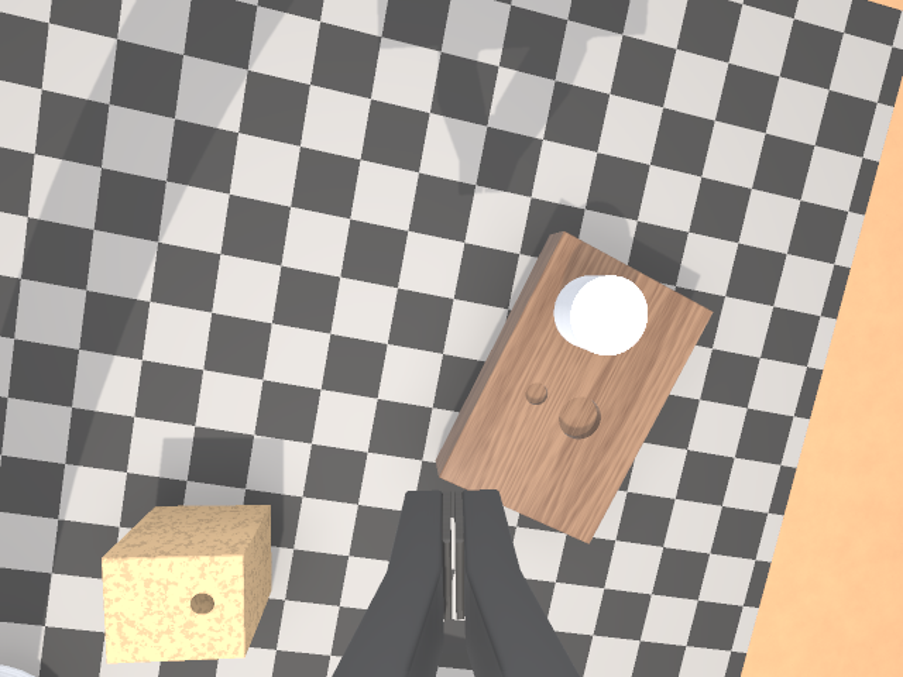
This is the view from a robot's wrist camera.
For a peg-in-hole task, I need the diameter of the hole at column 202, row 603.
0.4 inches
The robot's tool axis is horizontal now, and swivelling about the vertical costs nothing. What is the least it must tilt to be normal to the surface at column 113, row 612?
90 degrees
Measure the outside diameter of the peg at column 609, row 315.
1.5 inches
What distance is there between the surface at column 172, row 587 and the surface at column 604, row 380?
8.9 inches
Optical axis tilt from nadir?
9 degrees
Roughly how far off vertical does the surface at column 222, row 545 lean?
0 degrees
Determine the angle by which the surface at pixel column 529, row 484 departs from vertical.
90 degrees
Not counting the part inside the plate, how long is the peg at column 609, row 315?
1.0 inches
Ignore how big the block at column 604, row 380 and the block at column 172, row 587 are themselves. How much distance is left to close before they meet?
3.7 inches
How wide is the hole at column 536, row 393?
0.5 inches
